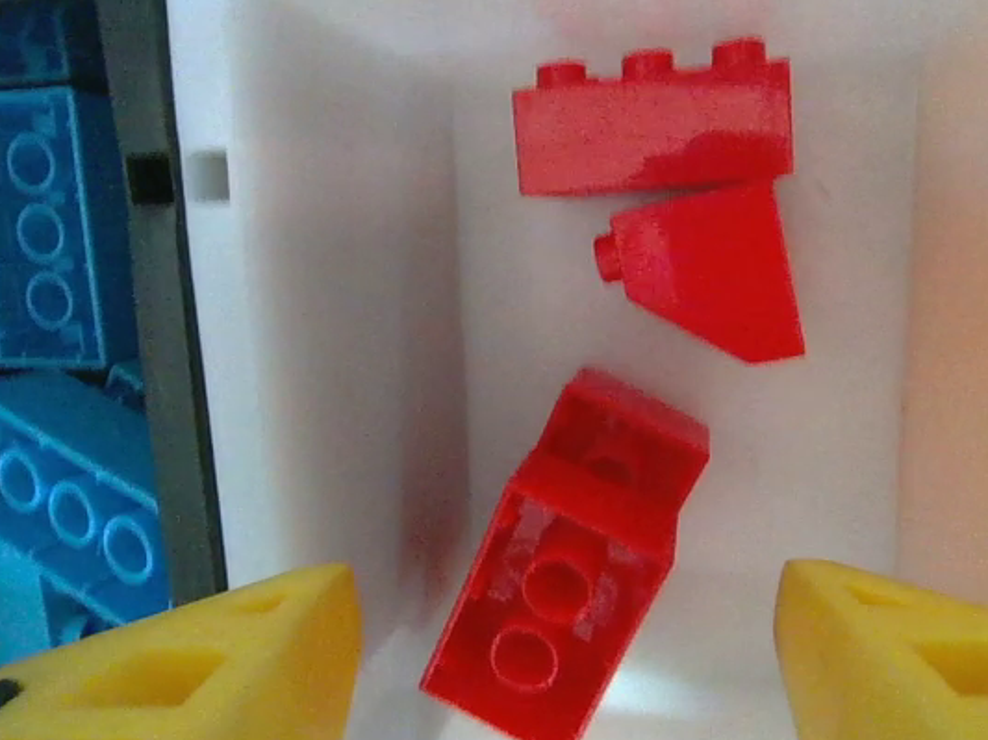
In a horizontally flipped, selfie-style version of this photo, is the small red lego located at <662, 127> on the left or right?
Left.

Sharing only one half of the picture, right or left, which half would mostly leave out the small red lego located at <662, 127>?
Left.

